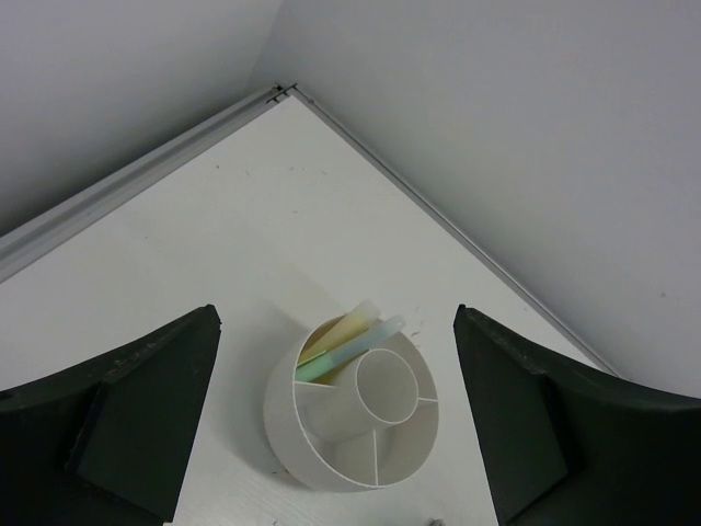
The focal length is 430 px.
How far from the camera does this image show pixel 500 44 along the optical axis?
0.588 meters

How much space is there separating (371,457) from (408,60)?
1.849 ft

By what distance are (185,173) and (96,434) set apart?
0.450 m

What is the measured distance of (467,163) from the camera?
709 millimetres

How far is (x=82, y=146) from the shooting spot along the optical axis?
0.486 m

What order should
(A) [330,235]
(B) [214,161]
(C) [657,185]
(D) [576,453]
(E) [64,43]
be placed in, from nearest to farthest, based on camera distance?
1. (D) [576,453]
2. (E) [64,43]
3. (B) [214,161]
4. (A) [330,235]
5. (C) [657,185]

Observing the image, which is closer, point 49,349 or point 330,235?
point 49,349

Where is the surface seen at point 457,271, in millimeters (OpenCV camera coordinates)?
(156, 11, 653)

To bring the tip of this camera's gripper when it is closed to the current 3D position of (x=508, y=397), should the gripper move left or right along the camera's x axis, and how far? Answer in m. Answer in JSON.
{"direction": "right", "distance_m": 0.043}

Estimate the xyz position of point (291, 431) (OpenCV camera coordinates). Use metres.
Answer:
(-0.050, 0.132, 0.339)

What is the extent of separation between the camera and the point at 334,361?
36.5 cm

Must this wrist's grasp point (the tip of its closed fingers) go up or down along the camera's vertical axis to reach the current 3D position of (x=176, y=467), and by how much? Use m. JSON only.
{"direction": "down", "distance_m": 0.036}

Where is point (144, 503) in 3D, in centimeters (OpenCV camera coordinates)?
(-4.8, 5.5, 9.7)

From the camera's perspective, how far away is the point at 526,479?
9.1cm

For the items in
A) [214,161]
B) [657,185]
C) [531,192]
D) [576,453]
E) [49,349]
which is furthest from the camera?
[531,192]

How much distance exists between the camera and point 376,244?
1.930 ft

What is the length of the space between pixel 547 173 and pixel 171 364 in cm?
67.3

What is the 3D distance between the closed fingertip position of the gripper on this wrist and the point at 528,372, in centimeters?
7.4

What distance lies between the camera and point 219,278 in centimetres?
44.5

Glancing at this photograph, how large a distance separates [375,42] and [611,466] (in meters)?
0.703

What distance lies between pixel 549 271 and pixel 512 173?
197 mm

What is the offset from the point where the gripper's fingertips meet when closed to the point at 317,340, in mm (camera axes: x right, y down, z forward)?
(-27, 50, 234)

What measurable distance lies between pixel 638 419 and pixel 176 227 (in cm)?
45.4

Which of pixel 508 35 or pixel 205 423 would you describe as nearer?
pixel 205 423

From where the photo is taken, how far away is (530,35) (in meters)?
0.566

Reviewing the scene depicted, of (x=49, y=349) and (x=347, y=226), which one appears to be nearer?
(x=49, y=349)

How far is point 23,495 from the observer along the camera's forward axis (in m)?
0.064
